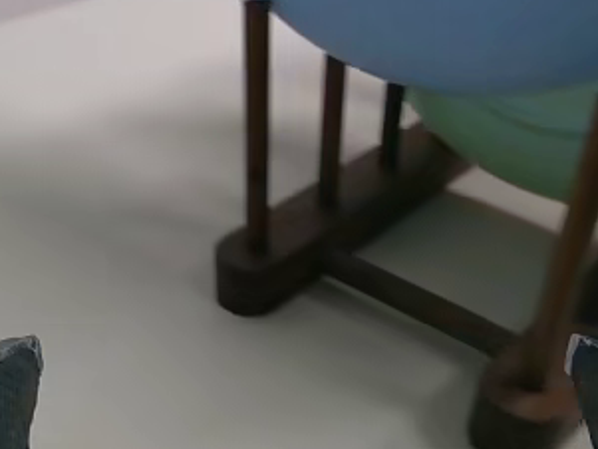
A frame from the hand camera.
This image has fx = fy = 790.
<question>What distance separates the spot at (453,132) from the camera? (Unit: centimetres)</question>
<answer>~28.3 centimeters.</answer>
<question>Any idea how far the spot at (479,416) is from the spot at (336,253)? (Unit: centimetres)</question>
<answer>~8.0 centimeters.</answer>
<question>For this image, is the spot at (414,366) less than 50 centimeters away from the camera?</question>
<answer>Yep.</answer>
